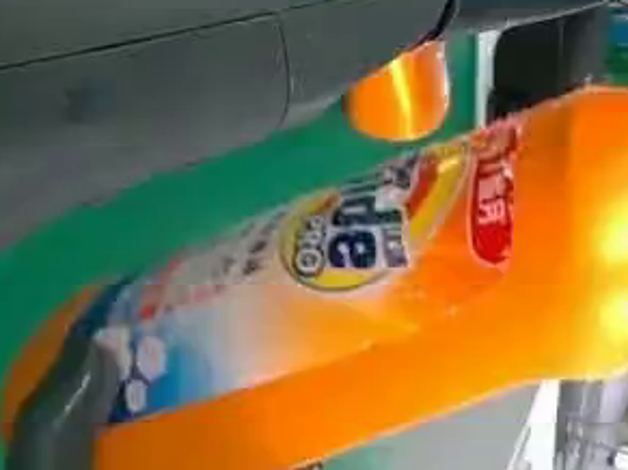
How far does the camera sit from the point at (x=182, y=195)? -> It's about 57.2 cm away.
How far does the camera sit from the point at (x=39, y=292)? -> It's about 48.4 cm away.
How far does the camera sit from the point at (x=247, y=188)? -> It's about 63.3 cm away.
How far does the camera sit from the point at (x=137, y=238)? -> It's about 53.9 cm away.
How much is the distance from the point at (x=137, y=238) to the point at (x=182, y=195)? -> About 4.5 cm.
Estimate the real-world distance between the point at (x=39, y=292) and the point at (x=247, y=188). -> Straight line: 18.0 cm.
